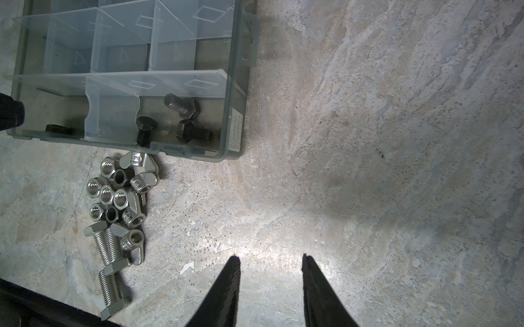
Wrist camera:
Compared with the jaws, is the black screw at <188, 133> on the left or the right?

left

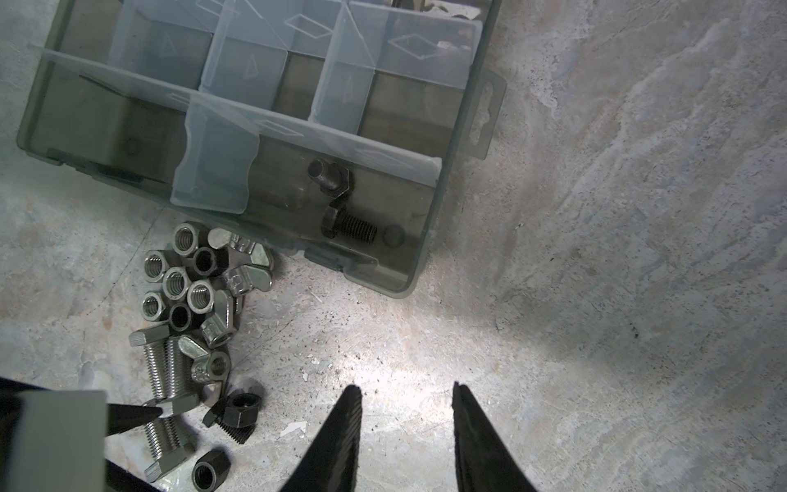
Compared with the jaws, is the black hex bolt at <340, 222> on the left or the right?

left

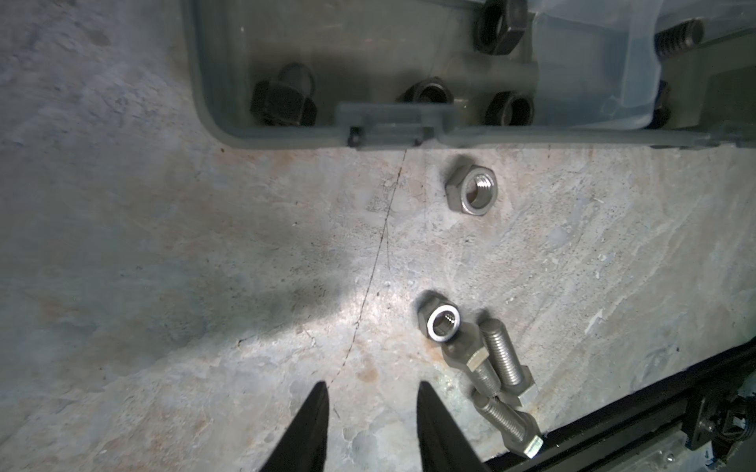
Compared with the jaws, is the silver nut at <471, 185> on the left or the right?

right

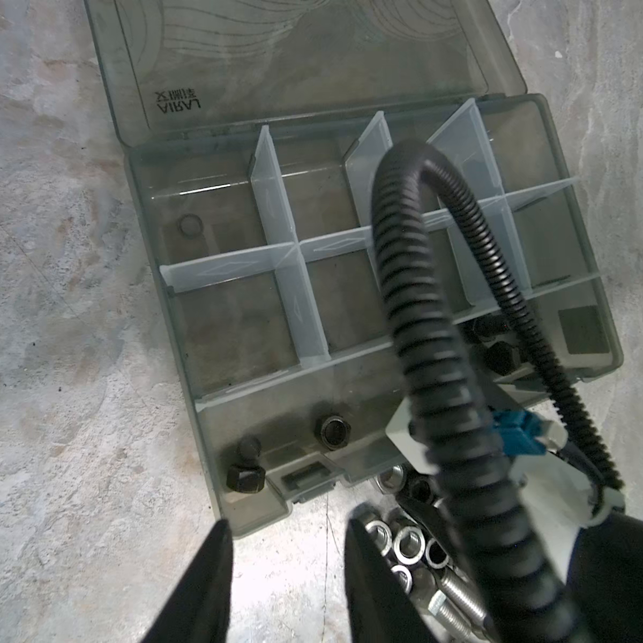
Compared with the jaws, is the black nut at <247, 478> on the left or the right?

left

